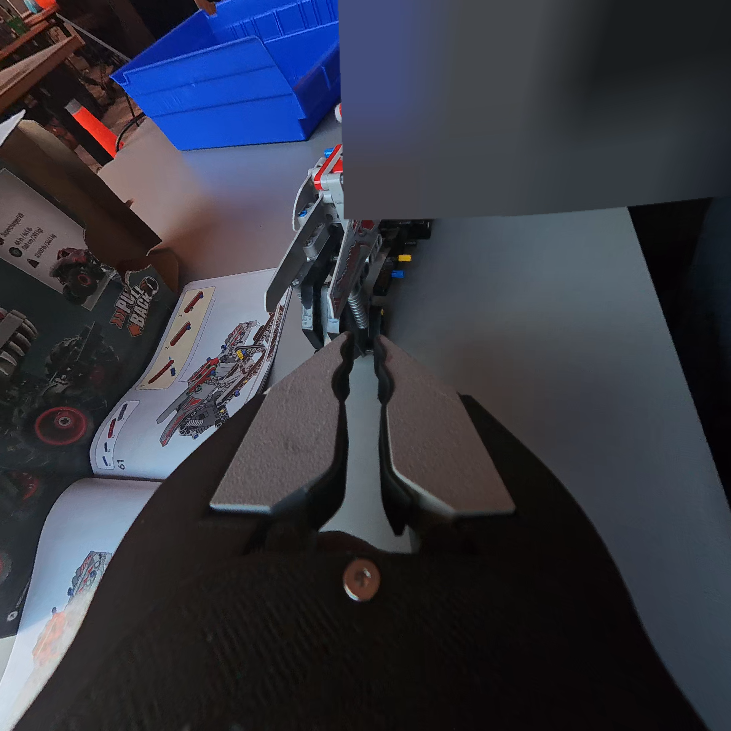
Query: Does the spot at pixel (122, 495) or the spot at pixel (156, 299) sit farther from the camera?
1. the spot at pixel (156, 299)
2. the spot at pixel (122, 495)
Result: 1
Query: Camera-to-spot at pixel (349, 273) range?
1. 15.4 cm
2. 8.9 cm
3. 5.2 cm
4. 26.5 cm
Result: 1
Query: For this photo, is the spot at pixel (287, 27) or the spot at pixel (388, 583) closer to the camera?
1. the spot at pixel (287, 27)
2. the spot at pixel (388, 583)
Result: 2
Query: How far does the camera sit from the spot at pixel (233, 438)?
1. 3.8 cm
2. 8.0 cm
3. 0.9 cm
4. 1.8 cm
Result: 2
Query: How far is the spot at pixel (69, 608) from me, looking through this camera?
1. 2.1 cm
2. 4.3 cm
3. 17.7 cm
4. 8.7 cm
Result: 3
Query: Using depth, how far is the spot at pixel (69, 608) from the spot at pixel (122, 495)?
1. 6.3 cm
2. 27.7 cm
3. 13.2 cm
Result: 1
